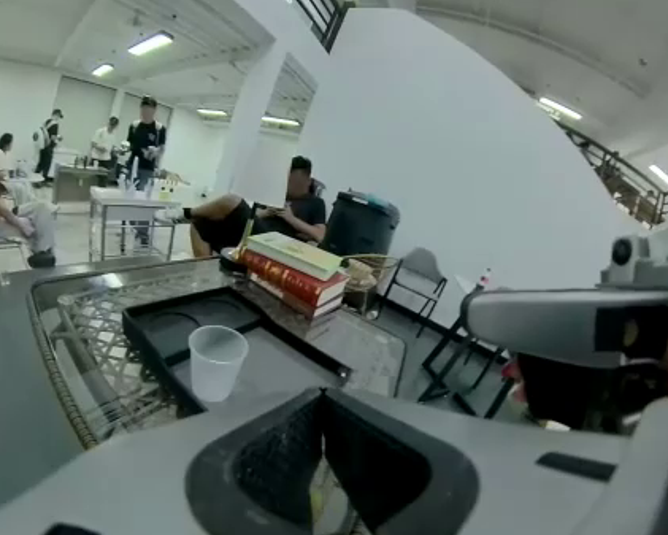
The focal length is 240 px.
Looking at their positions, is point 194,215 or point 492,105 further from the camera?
point 492,105

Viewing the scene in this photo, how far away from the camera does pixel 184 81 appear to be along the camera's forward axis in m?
3.459

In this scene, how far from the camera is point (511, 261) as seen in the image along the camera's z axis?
7.378ft

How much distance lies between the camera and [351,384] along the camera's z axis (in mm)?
396

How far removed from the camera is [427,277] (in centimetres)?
252.7

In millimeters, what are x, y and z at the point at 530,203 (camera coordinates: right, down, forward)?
(2055, -666, 2113)

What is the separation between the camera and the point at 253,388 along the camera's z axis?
11.72 inches

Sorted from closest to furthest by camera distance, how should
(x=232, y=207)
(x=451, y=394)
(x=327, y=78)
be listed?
(x=232, y=207) → (x=451, y=394) → (x=327, y=78)

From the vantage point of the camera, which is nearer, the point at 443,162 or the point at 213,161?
the point at 443,162

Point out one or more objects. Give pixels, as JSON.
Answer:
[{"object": "cup", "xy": [218, 359]}]

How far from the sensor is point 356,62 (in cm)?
254.0

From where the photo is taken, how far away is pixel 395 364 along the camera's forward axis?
50.7 cm

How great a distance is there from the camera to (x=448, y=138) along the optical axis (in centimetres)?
232.3

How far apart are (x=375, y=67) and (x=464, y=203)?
197.3cm

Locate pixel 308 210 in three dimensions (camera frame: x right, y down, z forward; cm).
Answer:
(-17.6, -40.5, 166.2)

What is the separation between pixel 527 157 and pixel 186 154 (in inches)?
242.79

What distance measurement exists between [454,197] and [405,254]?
80.9 cm

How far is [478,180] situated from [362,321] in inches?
95.14
